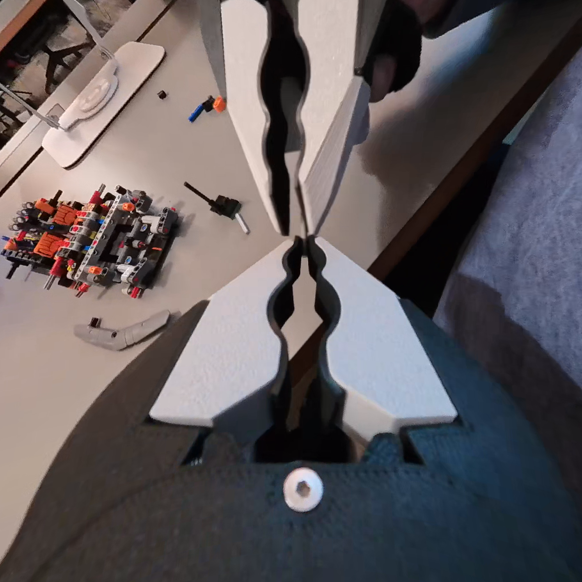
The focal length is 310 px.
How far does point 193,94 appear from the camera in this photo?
364 mm

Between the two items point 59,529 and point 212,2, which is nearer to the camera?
point 59,529

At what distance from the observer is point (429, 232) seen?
0.656 feet

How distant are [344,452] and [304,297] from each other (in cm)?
9.0

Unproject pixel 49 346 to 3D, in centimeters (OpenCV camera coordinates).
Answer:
(-22.6, 5.1, 31.3)

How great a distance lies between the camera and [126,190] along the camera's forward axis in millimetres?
313

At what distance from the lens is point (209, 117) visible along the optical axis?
0.331 m

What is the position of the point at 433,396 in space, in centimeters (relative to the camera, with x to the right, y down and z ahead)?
(3.1, 2.2, 6.8)

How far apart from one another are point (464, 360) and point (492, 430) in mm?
17

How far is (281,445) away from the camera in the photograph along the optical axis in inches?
7.80

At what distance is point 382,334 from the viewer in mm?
83

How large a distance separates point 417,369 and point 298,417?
0.461ft

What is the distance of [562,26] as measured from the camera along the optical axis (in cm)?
18.1

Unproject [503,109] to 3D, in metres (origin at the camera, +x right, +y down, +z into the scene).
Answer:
(0.134, -0.114, 0.183)

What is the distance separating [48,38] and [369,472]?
4731 millimetres

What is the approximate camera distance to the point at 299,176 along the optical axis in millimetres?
129

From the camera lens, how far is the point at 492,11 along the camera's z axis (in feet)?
0.686

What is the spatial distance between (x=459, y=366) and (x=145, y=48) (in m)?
0.615

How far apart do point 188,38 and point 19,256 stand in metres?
0.356
